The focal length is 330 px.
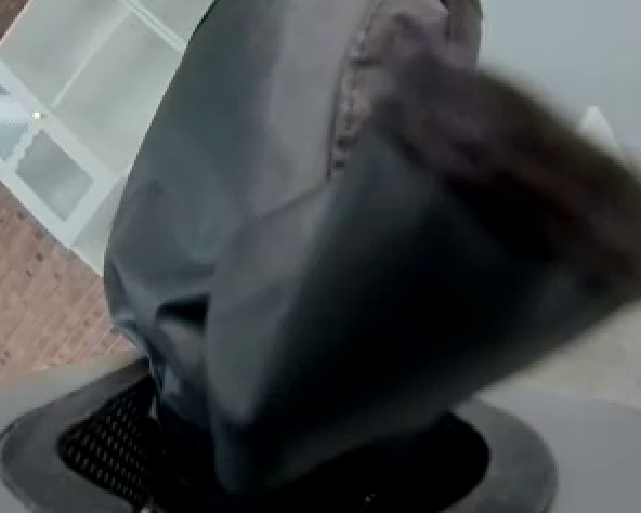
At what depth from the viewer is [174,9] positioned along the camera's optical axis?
33.62 inches

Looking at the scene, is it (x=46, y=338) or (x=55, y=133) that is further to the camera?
(x=46, y=338)

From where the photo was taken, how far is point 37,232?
1.132 meters

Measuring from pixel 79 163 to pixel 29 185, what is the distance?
0.220 meters

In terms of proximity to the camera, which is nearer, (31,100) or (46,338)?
(31,100)

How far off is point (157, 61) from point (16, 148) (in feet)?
1.884

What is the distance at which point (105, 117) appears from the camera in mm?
961

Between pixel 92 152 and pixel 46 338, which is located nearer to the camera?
pixel 92 152

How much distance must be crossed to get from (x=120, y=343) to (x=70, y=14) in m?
1.419

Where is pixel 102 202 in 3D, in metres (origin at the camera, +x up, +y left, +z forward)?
(0.141, 0.642, 0.833)

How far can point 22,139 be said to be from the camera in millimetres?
727

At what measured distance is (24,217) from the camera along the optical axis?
3.601 feet

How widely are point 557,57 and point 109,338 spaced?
6.362 ft

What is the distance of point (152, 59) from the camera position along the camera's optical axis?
3.044ft

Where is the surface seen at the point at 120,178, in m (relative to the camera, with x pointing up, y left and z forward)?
(0.212, 0.582, 0.824)

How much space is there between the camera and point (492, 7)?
663mm

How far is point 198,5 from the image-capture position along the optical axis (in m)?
0.891

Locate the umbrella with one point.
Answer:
(321, 262)
